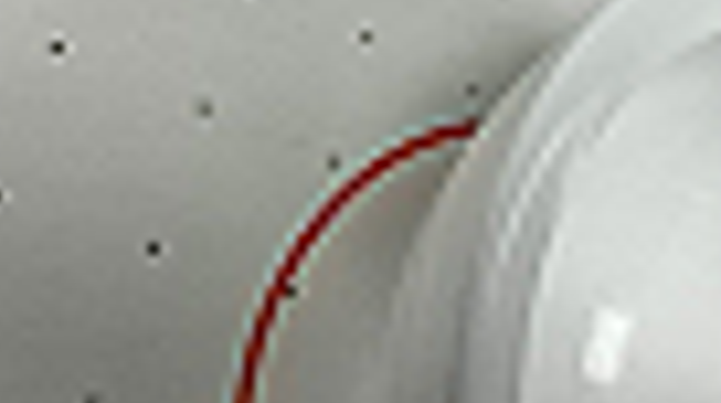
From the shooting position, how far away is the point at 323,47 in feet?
0.604

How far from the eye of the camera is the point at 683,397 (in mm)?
160

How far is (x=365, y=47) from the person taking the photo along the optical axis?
188mm

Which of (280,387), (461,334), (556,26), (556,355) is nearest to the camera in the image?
(461,334)

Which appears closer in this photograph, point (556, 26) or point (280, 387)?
point (280, 387)

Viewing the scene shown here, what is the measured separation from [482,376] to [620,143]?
2.15 inches

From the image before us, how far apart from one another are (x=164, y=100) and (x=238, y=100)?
13 millimetres

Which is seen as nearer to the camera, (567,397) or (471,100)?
(567,397)

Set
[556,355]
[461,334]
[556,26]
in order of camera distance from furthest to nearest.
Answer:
[556,26], [556,355], [461,334]

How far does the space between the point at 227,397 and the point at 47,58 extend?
0.063m

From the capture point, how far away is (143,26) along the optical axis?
0.558 feet

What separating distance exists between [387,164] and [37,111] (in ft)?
0.203

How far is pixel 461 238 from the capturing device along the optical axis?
11.6 centimetres

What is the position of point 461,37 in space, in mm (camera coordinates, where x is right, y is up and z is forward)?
(21, 34, 198)

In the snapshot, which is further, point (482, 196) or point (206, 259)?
point (206, 259)

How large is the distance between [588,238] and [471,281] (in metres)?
0.047

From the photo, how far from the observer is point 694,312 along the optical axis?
0.161 metres

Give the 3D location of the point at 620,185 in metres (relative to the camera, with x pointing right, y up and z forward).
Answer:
(0.041, 0.002, 0.150)

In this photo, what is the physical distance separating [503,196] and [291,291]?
0.241ft

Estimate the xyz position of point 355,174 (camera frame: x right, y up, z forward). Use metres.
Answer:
(-0.001, 0.005, 0.184)

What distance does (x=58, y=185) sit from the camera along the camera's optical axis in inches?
6.39

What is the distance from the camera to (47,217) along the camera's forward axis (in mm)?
161

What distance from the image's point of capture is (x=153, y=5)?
0.172m
